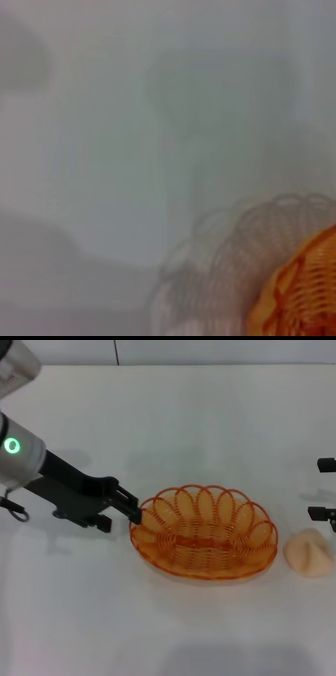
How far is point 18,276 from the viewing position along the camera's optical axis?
0.18 m

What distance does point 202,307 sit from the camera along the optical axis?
0.23 meters

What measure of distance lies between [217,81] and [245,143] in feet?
0.14

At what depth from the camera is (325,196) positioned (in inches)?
11.68

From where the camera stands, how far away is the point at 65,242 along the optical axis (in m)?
0.20

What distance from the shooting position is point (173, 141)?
23.2cm

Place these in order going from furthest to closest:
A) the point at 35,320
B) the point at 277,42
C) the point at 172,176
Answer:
the point at 277,42
the point at 172,176
the point at 35,320

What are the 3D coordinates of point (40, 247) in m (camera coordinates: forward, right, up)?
(0.189, -0.056, -0.035)

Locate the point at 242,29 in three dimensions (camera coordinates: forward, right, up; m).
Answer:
(0.266, 0.046, 0.086)

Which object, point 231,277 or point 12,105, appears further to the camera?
point 231,277

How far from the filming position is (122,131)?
215 mm

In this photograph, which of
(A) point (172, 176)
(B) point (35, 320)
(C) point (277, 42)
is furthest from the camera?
(C) point (277, 42)

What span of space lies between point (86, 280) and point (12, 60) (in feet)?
0.34

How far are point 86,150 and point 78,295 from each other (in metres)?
0.07

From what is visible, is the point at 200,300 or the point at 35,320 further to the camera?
the point at 200,300

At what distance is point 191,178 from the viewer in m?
0.24

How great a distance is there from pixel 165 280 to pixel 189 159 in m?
0.07

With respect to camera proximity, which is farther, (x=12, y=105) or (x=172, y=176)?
(x=172, y=176)

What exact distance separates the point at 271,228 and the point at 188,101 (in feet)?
0.31

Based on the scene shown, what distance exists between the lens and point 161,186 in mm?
225

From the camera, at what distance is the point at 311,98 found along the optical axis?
0.30 metres

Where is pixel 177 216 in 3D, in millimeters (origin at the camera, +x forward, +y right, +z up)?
(229, 5, -26)

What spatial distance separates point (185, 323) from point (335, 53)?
0.22 metres
